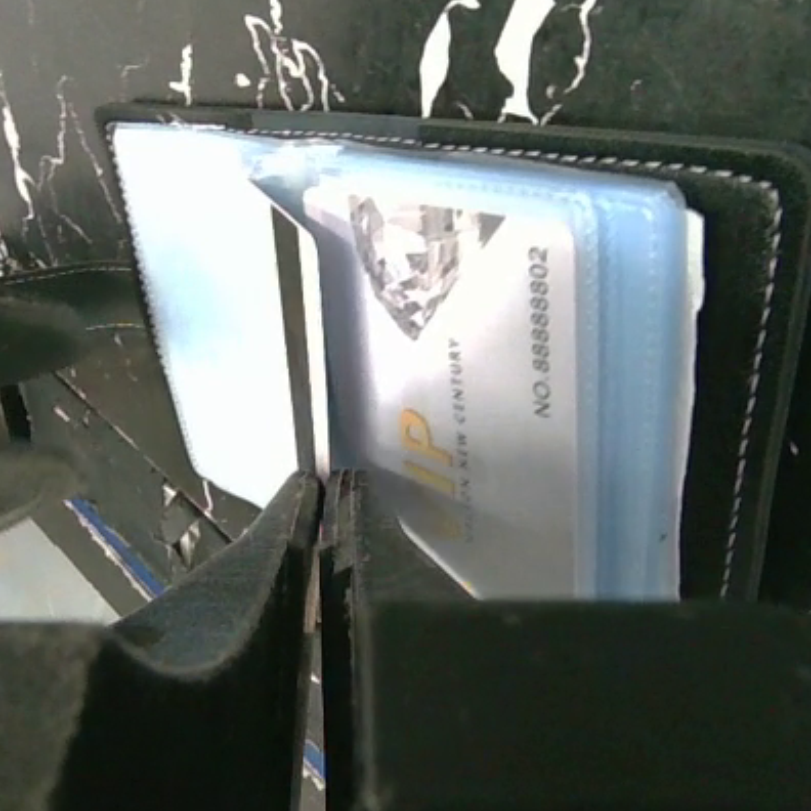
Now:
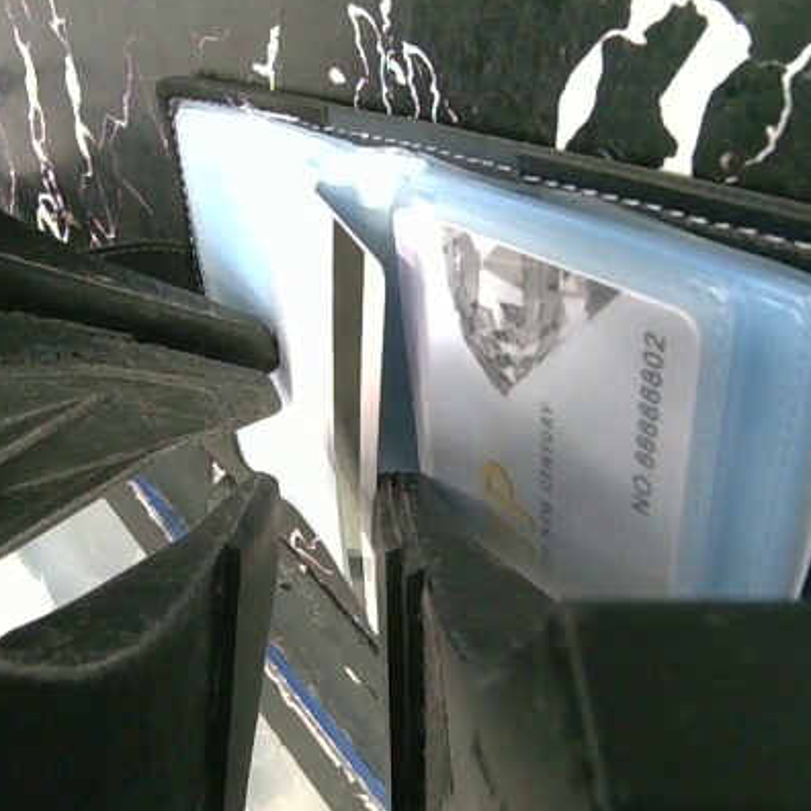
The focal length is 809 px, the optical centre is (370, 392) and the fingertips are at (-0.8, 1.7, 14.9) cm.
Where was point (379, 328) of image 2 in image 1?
[318, 302]
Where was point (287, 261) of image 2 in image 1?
[227, 258]
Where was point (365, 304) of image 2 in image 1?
[304, 281]
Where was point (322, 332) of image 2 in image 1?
[273, 318]
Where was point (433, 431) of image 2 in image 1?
[357, 394]
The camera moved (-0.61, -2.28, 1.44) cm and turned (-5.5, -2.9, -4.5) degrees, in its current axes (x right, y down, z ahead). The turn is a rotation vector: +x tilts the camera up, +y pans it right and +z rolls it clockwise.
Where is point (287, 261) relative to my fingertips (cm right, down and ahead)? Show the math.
In image 1: (227, 258)
Lens distortion: small
Without the rotation = (227, 258) rotated by (5.5, 2.9, 4.5) degrees = (280, 169)
Parallax in y = 169 - 261 = -92 px
Pixels from centre = 169 - 392 = -223 px
Depth = (focal length * move down - pixels from centre * move ahead) / parallax = (809 * (-2.28) - (-223) * 1.44) / (-92) = (-1844.52 - (-321.12)) / (-92) = -1523.4 / (-92) = 16.6 cm
Right of the camera = (x - centre x) * depth / focal length = (287 - 370) * 16.6 / 809 = -1.7 cm
Down from the camera = (y - centre y) * depth / focal length = (261 - 392) * 16.6 / 809 = -2.7 cm
Offset = (right, down, depth) - fingertips = (-1.7, -2.7, 16.6) - (-0.8, 1.7, 14.9) = (-0.9, -4.4, 1.7) cm
Would closing now pinch that exact spot? no
